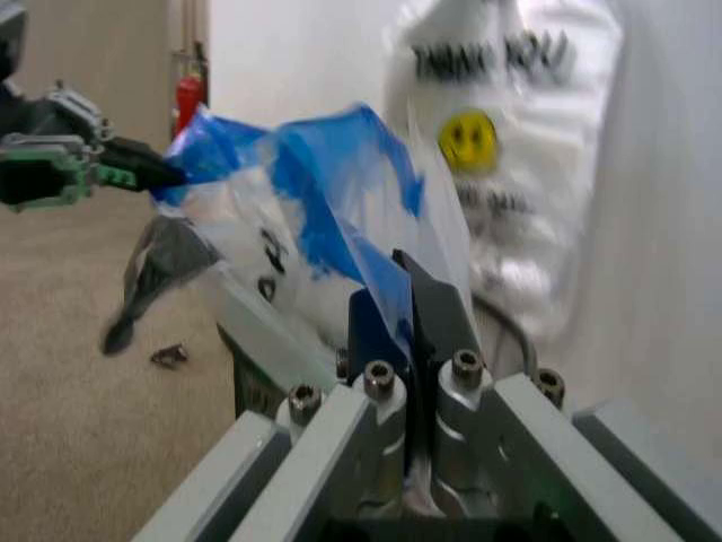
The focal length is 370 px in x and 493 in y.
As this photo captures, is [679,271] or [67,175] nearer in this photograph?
[67,175]

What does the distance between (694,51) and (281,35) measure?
690 mm

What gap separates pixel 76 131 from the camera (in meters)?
0.296

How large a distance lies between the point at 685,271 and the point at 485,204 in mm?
223

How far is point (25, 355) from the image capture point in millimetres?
669

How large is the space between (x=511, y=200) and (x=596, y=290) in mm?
138

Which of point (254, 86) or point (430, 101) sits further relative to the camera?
point (254, 86)

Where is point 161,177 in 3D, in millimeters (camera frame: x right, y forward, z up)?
(-160, 299, 60)

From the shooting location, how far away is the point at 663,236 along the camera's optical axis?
1.353 ft

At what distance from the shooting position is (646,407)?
1.444 feet

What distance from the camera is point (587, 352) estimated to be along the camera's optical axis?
476 mm

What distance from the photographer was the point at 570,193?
411 mm

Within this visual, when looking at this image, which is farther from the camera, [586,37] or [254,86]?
[254,86]

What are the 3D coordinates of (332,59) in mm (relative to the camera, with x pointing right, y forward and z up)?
(-48, 702, 311)

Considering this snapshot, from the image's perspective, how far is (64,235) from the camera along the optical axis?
3.989ft

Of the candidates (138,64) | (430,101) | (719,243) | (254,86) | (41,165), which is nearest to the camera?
(41,165)

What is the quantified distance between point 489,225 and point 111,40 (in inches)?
84.47

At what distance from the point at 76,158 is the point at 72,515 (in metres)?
0.340

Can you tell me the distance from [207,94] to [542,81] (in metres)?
0.899

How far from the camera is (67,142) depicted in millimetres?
273

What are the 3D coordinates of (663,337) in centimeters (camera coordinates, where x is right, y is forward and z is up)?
(35.8, 42.2, -5.4)

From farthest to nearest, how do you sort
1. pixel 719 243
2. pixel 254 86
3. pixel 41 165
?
pixel 254 86 → pixel 719 243 → pixel 41 165

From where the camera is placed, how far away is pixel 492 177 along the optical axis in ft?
1.587
